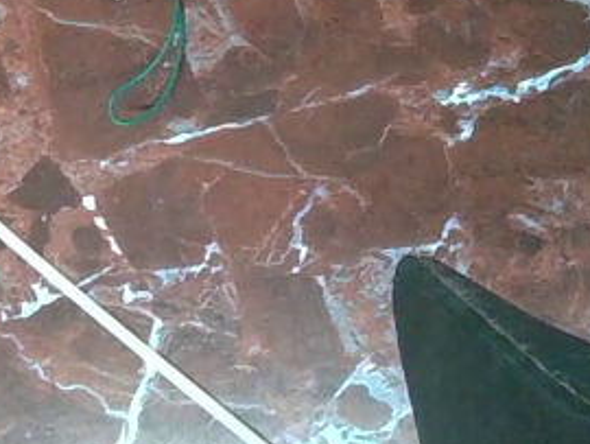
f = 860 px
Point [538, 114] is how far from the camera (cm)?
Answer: 30.5 centimeters
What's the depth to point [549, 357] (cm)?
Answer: 9.9 centimeters
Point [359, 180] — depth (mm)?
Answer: 318 millimeters
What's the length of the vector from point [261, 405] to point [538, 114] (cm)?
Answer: 14.6 centimeters
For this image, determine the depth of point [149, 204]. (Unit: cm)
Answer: 33.4 centimeters
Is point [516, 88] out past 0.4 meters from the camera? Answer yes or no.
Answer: No
